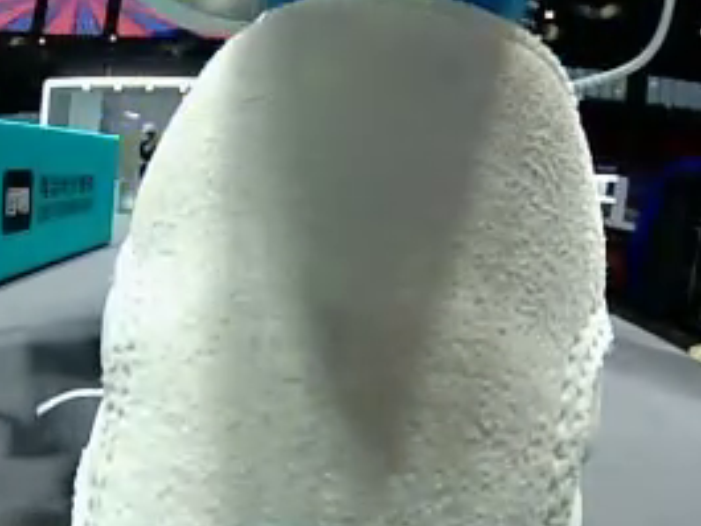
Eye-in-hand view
(1) What's the depth to the point at (379, 204)?
Options: 4 cm | 2 cm | 3 cm | 7 cm
Solution: 7 cm
(2) Which one's nearer, the point at (215, 149) or the point at (96, 389)?
Options: the point at (96, 389) | the point at (215, 149)
Solution: the point at (215, 149)
(3) the depth at the point at (350, 434)?
Options: 23 cm | 6 cm | 12 cm
Solution: 6 cm
(4) camera to the point at (530, 59) distance pls
Options: 11 cm | 5 cm | 4 cm | 8 cm
Solution: 8 cm
